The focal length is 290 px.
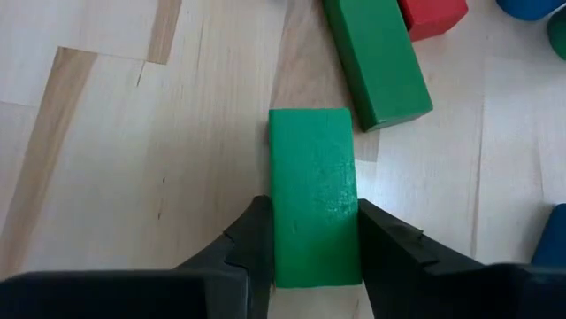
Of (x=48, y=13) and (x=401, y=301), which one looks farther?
(x=48, y=13)

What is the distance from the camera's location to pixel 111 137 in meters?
0.093

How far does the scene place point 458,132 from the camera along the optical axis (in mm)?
101

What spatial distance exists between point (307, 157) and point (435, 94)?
0.179ft

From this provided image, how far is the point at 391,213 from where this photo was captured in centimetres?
9.7

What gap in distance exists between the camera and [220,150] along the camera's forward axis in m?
0.095

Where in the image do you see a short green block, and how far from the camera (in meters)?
(315, 208), 0.086 meters

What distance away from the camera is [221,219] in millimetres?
93

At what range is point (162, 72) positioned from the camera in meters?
0.096

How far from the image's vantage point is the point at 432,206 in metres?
0.097

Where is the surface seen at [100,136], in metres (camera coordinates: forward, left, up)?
(0.093, 0.062, 0.008)

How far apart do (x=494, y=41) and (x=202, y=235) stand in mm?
126

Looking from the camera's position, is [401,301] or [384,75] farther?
[384,75]

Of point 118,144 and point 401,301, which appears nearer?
point 401,301

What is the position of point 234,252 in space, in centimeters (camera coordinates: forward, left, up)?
(6.5, 1.3, -2.1)

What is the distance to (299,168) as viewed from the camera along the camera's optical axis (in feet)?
0.282

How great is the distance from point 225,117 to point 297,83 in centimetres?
2.7

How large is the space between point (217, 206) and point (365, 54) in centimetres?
7.0
